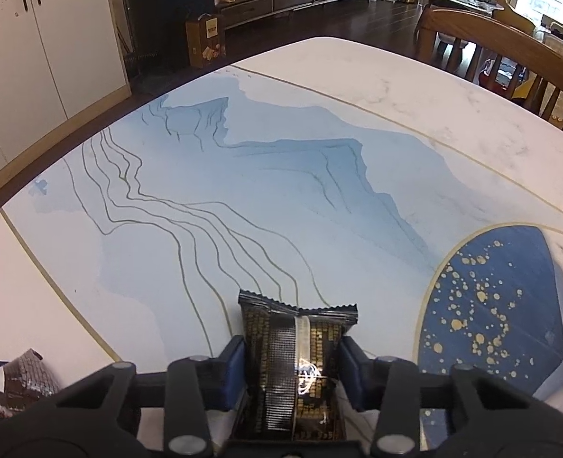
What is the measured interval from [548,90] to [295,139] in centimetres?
164.3

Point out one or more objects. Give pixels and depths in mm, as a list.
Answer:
- snack (296,365): 122 mm

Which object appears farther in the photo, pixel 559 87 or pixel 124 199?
pixel 559 87

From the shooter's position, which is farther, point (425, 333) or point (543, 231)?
point (543, 231)

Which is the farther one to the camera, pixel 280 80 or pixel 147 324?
pixel 280 80

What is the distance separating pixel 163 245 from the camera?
0.212 metres

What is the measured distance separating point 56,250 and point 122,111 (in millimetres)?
1833

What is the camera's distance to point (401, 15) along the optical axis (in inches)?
129.37

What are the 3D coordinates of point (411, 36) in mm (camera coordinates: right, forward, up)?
(1195, 2823, 1846)

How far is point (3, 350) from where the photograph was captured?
0.159 metres

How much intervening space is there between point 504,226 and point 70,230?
316mm

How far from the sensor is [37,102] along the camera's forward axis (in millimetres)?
1395

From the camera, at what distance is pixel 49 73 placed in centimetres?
136.8

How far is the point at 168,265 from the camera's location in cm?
20.2

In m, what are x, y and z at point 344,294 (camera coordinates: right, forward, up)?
(0.034, 0.190, -0.036)

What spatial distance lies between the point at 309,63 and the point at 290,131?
153mm

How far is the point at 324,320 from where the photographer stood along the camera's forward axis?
0.133 metres

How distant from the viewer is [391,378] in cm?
8.0
